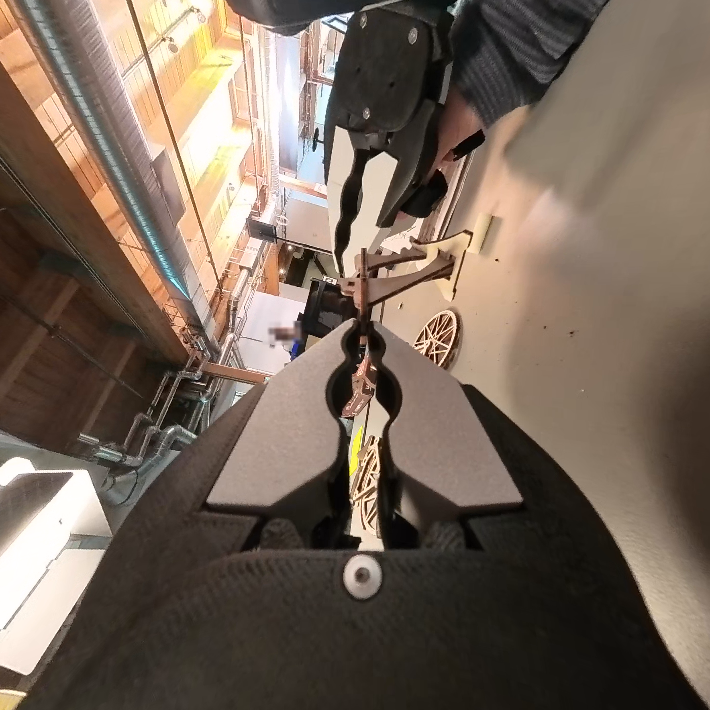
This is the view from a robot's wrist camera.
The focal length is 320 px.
The spot at (222, 26) lies at roughly 4.7 meters from the camera.
The distance from the camera to the spot at (60, 262) is 3.1 meters.
Of the spot at (79, 285) and the spot at (225, 58), the one sitting further away is the spot at (225, 58).
Of the two, the spot at (141, 47) and the spot at (224, 533), the one nearest the camera is the spot at (224, 533).
